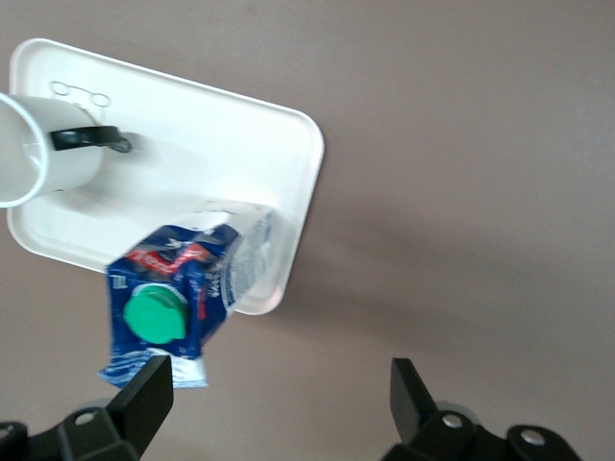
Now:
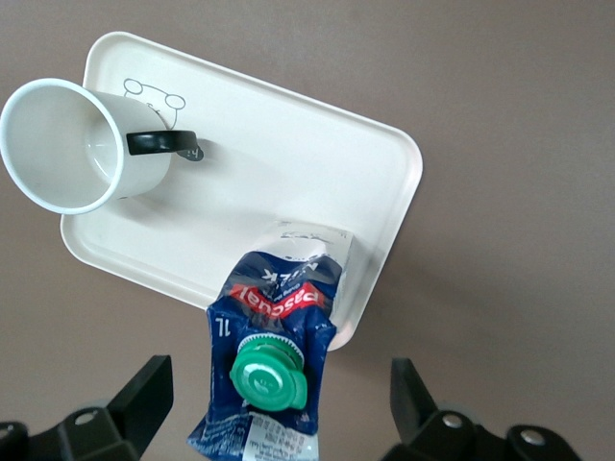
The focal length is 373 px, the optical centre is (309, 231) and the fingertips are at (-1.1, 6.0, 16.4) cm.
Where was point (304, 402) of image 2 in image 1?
[183, 333]
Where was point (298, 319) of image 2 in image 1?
[180, 271]
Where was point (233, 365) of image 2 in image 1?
[124, 308]
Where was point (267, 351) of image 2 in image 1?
[149, 295]
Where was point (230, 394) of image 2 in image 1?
[129, 334]
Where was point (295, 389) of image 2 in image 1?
[174, 323]
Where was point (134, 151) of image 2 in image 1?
[59, 147]
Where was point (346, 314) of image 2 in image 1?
[275, 279]
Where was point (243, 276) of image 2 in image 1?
[148, 244]
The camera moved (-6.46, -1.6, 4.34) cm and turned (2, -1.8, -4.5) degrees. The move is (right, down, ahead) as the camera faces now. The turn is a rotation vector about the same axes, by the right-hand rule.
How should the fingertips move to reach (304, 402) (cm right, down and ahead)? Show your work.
Match in image 1: (183, 333)
Lens distortion: small
Without the rotation = (183, 333) rotated by (-2, 1.8, 4.5) degrees = (187, 336)
Shift in x = 187 − 304 = -117 px
Pixels from centre = 187 − 309 = -122 px
Depth = (focal length × move right − pixels from centre × move ahead) / shift = (373 × (-6.46) − (-122) × 4.34) / (-117) = (-2409.58 − (-529.48)) / (-117) = -1880.1 / (-117) = 16.1 cm
Right of the camera = (x − centre x) × depth / focal length = (304 − 309) × 16.1 / 373 = -0.2 cm
Down from the camera = (y − centre y) × depth / focal length = (402 − 231) × 16.1 / 373 = 7.4 cm
From the fingertips = (right, down, depth) − fingertips = (-0.2, 7.4, 16.1) − (-1.1, 6.0, 16.4) = (0.9, 1.4, -0.3) cm
Between the fingers? maybe
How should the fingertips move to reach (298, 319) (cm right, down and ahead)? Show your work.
Match in image 1: (180, 271)
Lens distortion: small
Without the rotation = (180, 271) rotated by (-2, 1.8, 4.5) degrees = (189, 274)
Shift in x = 189 − 298 = -109 px
Pixels from centre = 189 − 309 = -120 px
Depth = (focal length × move right − pixels from centre × move ahead) / shift = (373 × (-6.46) − (-120) × 4.34) / (-109) = (-2409.58 − (-520.8)) / (-109) = -1888.78 / (-109) = 17.3 cm
Right of the camera = (x − centre x) × depth / focal length = (298 − 309) × 17.3 / 373 = -0.5 cm
Down from the camera = (y − centre y) × depth / focal length = (319 − 231) × 17.3 / 373 = 4.1 cm
From the fingertips = (right, down, depth) − fingertips = (-0.5, 4.1, 17.3) − (-1.1, 6.0, 16.4) = (0.6, -1.9, 0.9) cm
Between the fingers? maybe
